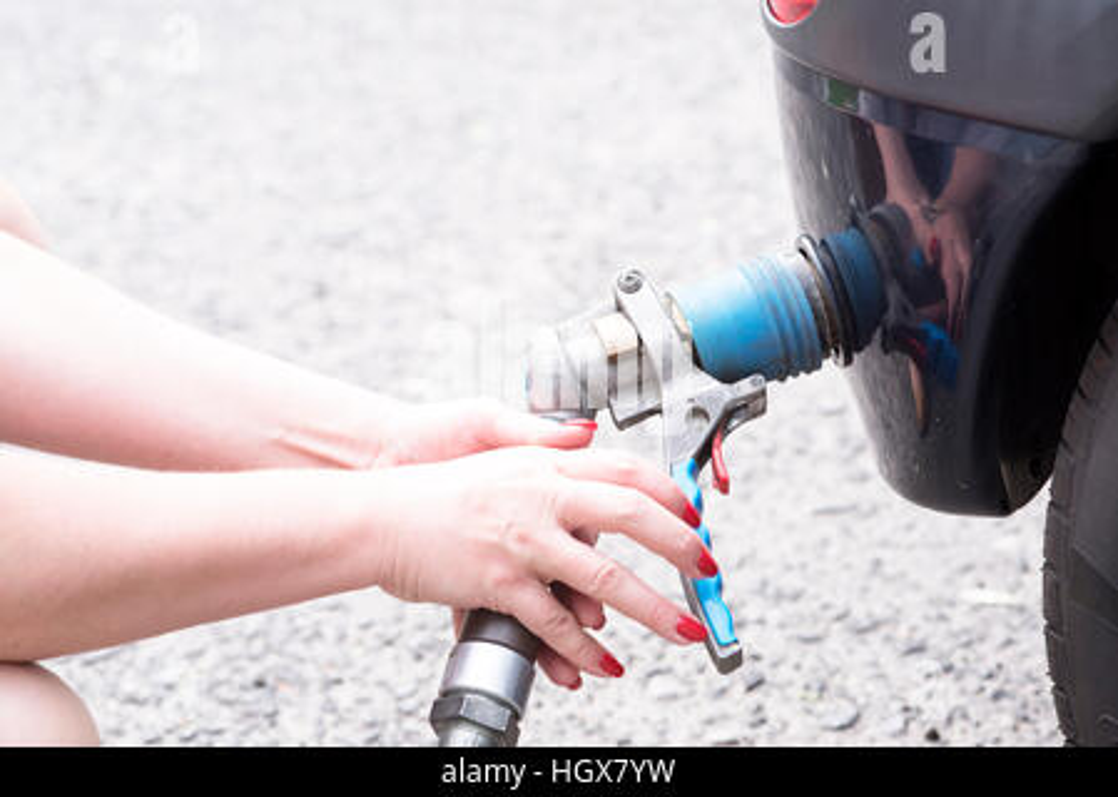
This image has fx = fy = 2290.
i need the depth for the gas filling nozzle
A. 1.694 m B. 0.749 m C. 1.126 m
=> C
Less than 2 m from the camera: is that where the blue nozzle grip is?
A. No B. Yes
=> B
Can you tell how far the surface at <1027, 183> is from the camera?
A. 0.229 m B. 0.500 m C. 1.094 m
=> C
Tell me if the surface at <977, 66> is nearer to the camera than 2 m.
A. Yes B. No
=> A
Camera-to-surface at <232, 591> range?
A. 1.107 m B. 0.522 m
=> A
